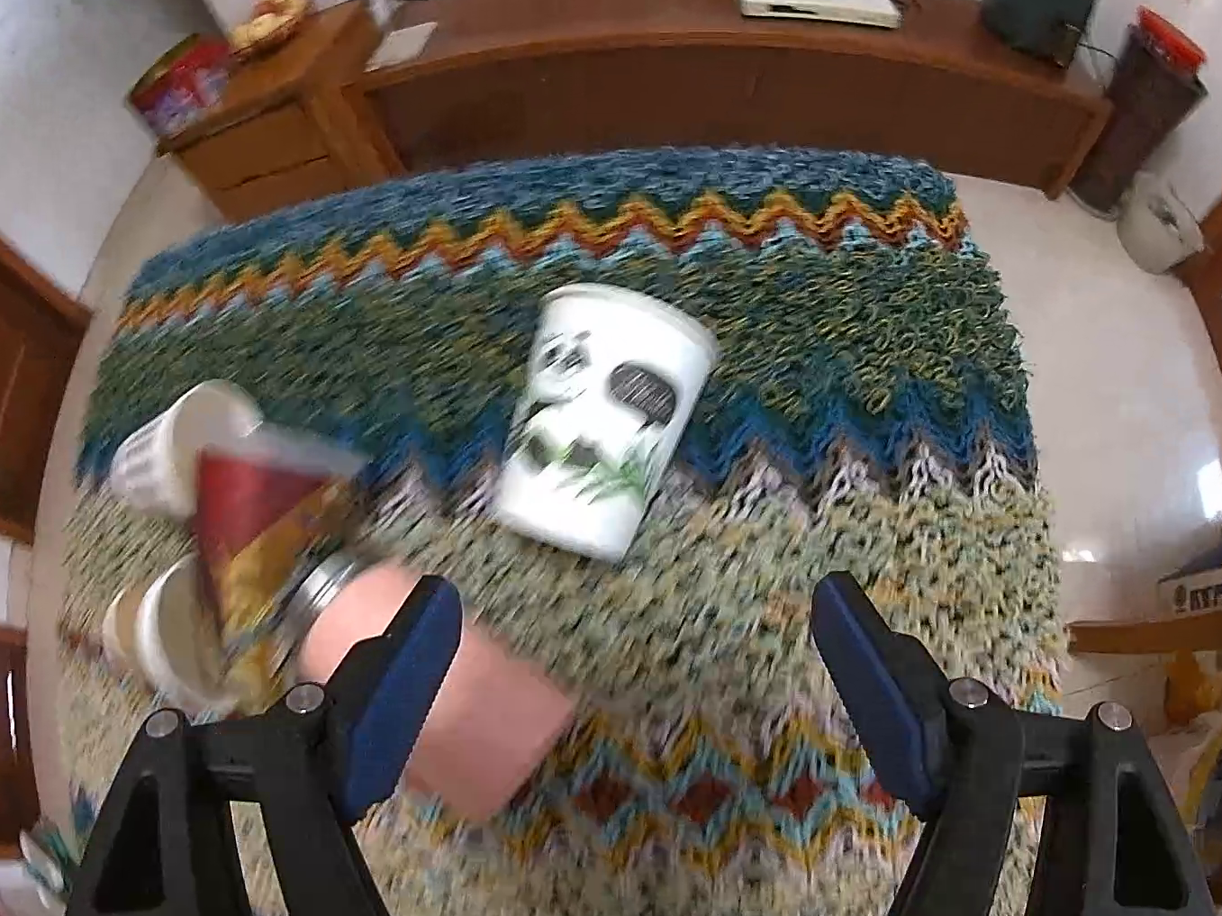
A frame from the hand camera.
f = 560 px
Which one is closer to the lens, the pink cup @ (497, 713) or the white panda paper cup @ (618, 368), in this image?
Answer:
the pink cup
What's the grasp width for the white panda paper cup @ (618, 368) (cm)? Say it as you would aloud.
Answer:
six centimetres
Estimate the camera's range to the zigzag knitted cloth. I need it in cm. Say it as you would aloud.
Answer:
nineteen centimetres
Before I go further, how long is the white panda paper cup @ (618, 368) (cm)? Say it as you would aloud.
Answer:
nine centimetres
